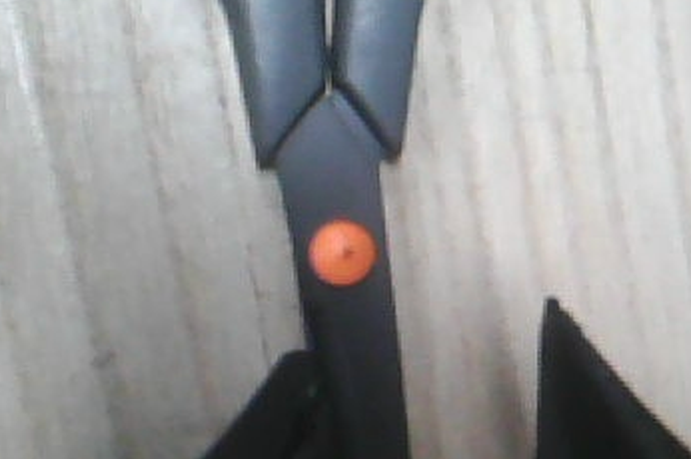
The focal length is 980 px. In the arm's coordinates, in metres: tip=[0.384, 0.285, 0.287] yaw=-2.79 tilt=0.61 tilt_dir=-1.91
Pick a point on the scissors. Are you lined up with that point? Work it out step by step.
Scissors: pixel (330, 74)
Spot straight below the gripper: (349, 383)
Gap right in the image ≈ -0.003 m
Gap up in the image ≈ 0.047 m
Image right, in the arm's axes = (cos(yaw), sin(yaw)) = (cos(-2.79), sin(-2.79)) = (-0.939, -0.344)
Image up, in the arm's axes = (-sin(yaw), cos(yaw)) = (0.344, -0.939)
Move = gap right * image right + gap up * image up = -0.003 * (-0.939, -0.344) + 0.047 * (0.344, -0.939) = (0.019, -0.043) m
New position = tip + move = (0.384, 0.285) + (0.019, -0.043) = (0.403, 0.242) m
Distance to move = sqrt(0.019^2 + (-0.043)^2) = 0.047 m
Lined up (within 0.02 m)? 0.047 >= 0.02, so no
